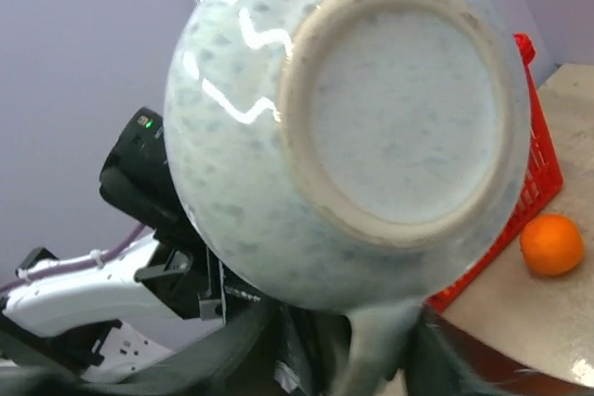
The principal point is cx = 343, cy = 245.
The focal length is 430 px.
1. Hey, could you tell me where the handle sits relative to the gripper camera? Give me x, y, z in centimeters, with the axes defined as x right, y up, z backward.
(0.6, -2.7, -10.8)
